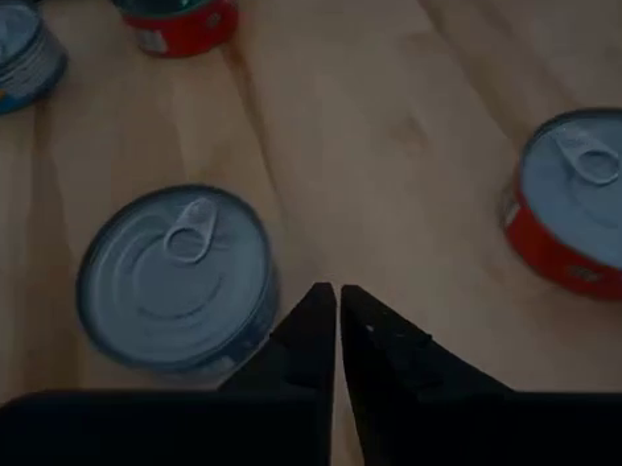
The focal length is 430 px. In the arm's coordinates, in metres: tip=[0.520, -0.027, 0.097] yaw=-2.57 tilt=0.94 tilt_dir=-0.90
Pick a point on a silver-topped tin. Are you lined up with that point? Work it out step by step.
Silver-topped tin: pixel (177, 273)
Spot straight below the gripper: (353, 387)
Error right in the picture ≈ -0.070 m
Error up in the picture ≈ 0.039 m
Picture right, in the arm's axes = (cos(yaw), sin(yaw)) = (cos(-2.57), sin(-2.57)) = (-0.841, -0.541)
Picture up, in the arm's axes = (-sin(yaw), cos(yaw)) = (0.541, -0.841)
Move = error right × picture right + error up × picture up = -0.070 × (-0.841, -0.541) + 0.039 × (0.541, -0.841) = (0.080, 0.005) m
Target = tip + move = (0.520, -0.027) + (0.080, 0.005) = (0.600, -0.022) m
Length of the move = √(0.080² + 0.005²) = 0.080 m
Lined up (within 0.02 m)? 0.080 ≥ 0.02, so no
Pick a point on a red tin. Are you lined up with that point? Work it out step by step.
Red tin: pixel (616, 199)
Spot straight below the gripper: (353, 387)
Error right in the picture ≈ 0.115 m
Error up in the picture ≈ 0.066 m
Picture right, in the arm's axes = (cos(yaw), sin(yaw)) = (cos(-2.57), sin(-2.57)) = (-0.841, -0.541)
Picture up, in the arm's axes = (-sin(yaw), cos(yaw)) = (0.541, -0.841)
Move = error right × picture right + error up × picture up = 0.115 × (-0.841, -0.541) + 0.066 × (0.541, -0.841) = (-0.061, -0.118) m
Target = tip + move = (0.520, -0.027) + (-0.061, -0.118) = (0.459, -0.145) m
Length of the move = √((-0.061)² + (-0.118)²) = 0.133 m
Lined up (within 0.02 m)? 0.133 ≥ 0.02, so no
